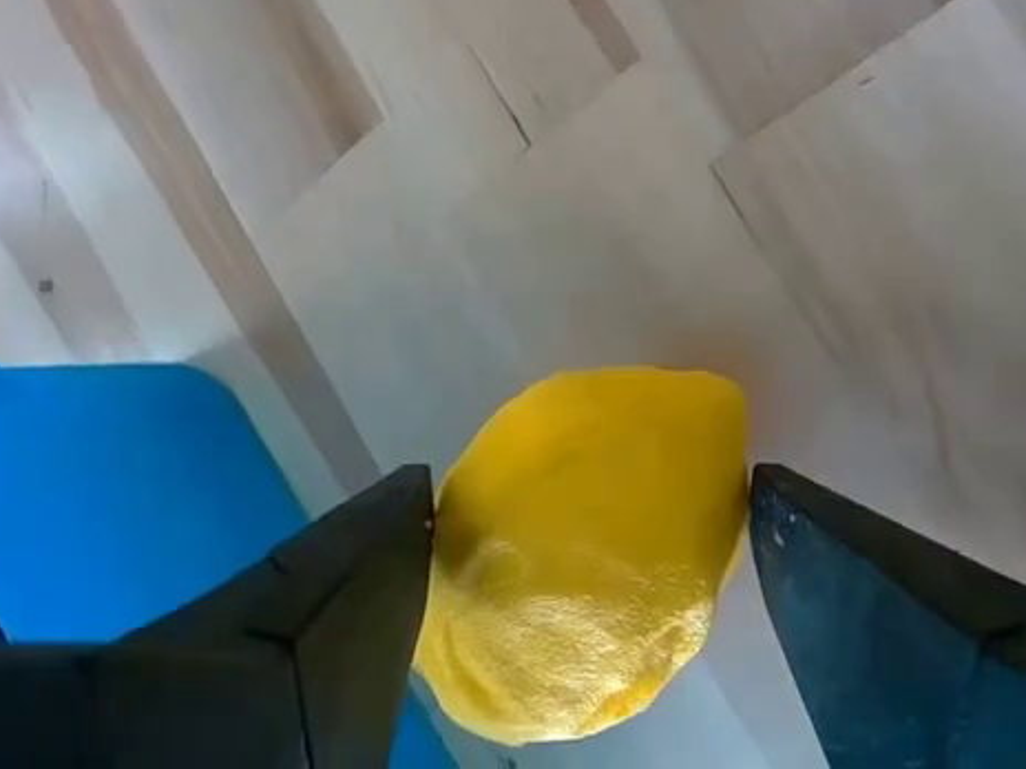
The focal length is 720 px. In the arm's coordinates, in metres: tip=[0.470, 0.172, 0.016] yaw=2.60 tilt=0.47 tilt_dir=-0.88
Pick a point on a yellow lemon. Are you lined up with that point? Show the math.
Yellow lemon: at (587, 535)
Where the gripper would land: (601, 502)
Offset right in the image ≈ 0.003 m
Offset up in the image ≈ 0.002 m
Image right, in the arm's axes = (cos(yaw), sin(yaw)) = (cos(2.60), sin(2.60)) = (-0.857, 0.516)
Image up, in the arm's axes = (-sin(yaw), cos(yaw)) = (-0.516, -0.857)
Move = offset right × image right + offset up × image up = 0.003 × (-0.857, 0.516) + 0.002 × (-0.516, -0.857) = (-0.004, 0.000) m
Target = tip + move = (0.470, 0.172) + (-0.004, 0.000) = (0.466, 0.172) m
Length of the move = √((-0.004)² + 0.000²) = 0.004 m
Lined up (within 0.02 m)? 0.004 < 0.02, so yes
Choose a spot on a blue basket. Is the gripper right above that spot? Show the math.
Blue basket: at (47, 493)
Where the gripper would land: (601, 502)
Offset right in the image ≈ -0.083 m
Offset up in the image ≈ -0.001 m
Image right, in the arm's axes = (cos(yaw), sin(yaw)) = (cos(2.60), sin(2.60)) = (-0.857, 0.516)
Image up, in the arm's axes = (-sin(yaw), cos(yaw)) = (-0.516, -0.857)
Move = offset right × image right + offset up × image up = -0.083 × (-0.857, 0.516) + (-0.001) × (-0.516, -0.857) = (0.072, -0.042) m
Target = tip + move = (0.470, 0.172) + (0.072, -0.042) = (0.542, 0.130) m
Length of the move = √(0.072² + (-0.042)²) = 0.083 m
Lined up (within 0.02 m)? 0.083 ≥ 0.02, so no
